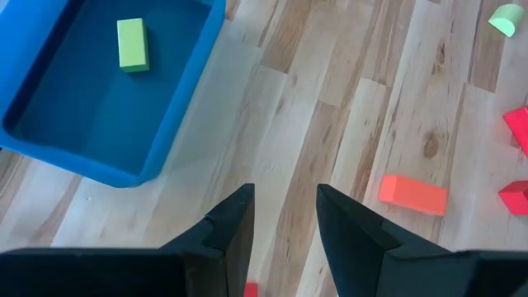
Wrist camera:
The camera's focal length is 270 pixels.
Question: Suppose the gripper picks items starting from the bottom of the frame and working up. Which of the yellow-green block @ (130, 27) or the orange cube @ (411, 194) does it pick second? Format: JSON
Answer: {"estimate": "the yellow-green block"}

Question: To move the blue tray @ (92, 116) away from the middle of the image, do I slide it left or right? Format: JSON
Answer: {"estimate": "left"}

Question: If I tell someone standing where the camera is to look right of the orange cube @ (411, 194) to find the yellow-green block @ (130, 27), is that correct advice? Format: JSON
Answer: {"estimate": "no"}

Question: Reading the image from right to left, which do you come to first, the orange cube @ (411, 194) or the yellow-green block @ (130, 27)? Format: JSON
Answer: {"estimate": "the orange cube"}

